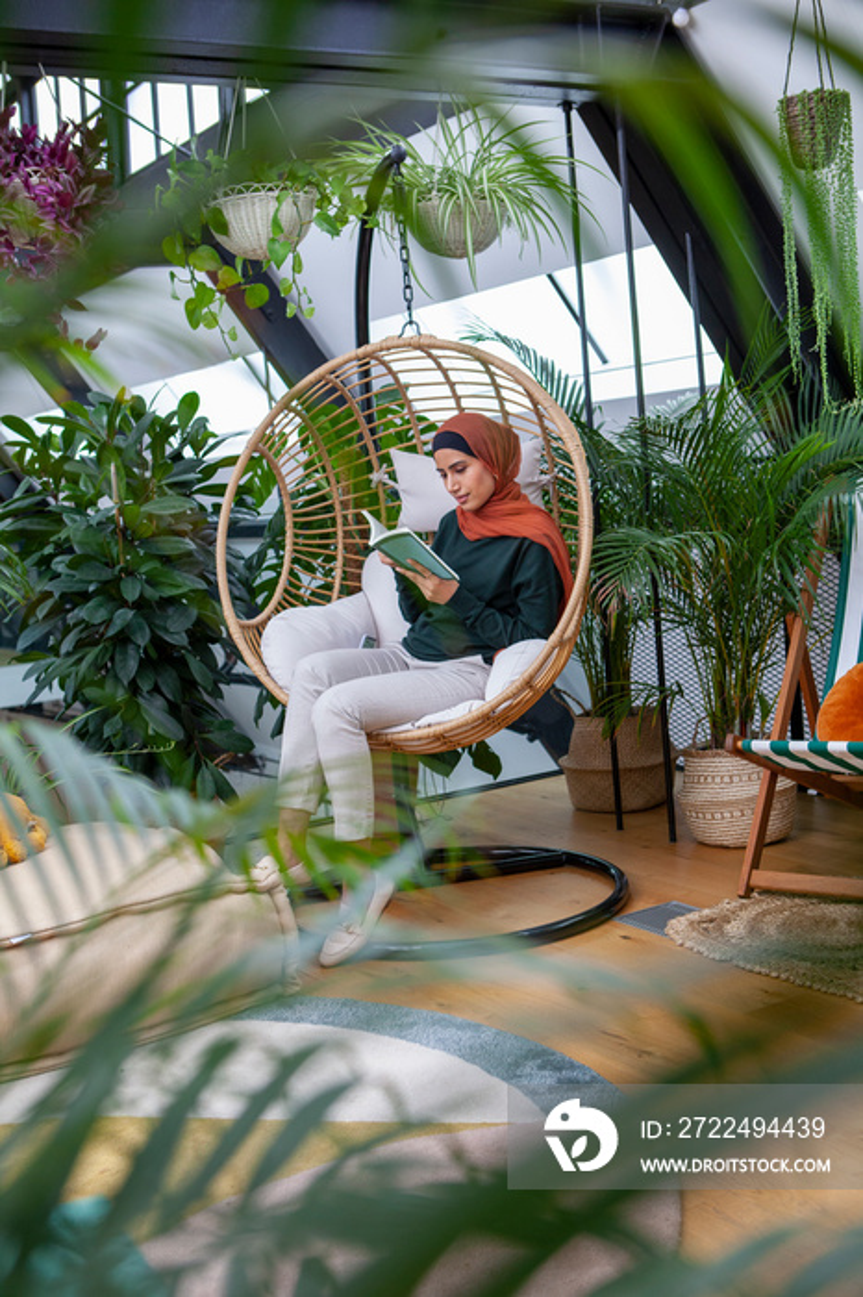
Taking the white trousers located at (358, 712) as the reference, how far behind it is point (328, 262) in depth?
The gap is 6.7ft.
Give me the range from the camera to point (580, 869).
Estimated at 17.0ft.
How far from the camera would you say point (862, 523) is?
The depth is 16.9ft.
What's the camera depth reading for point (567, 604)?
Point (567, 604) sits about 15.5ft away.
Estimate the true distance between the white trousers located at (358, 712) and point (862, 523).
Looks like 5.2ft.
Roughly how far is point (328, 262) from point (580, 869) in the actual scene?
Around 8.5ft.
